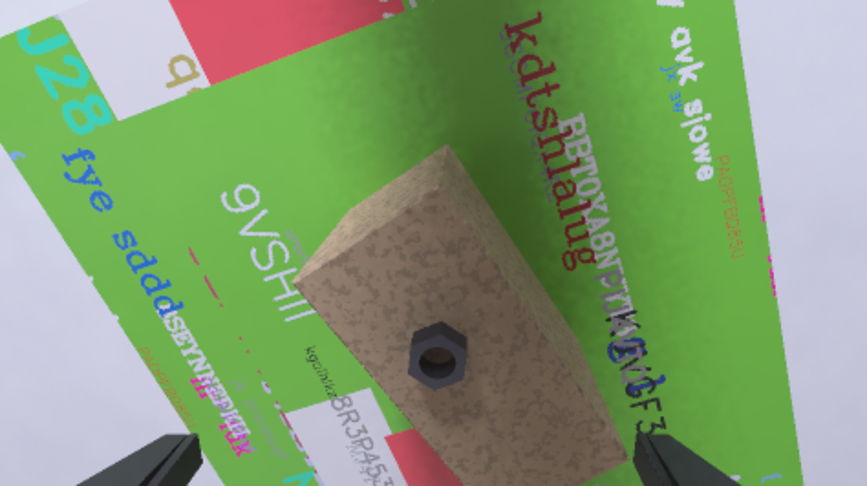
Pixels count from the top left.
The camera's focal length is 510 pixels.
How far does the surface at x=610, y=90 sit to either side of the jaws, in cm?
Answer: Right: 6.9 centimetres.
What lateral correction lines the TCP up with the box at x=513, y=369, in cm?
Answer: Right: 2.5 centimetres.
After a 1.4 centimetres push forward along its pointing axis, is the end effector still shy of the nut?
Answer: Yep.
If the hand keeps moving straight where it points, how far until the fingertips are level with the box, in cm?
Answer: 3.9 centimetres.
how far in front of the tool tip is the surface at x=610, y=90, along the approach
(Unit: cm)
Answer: 11.9 centimetres.
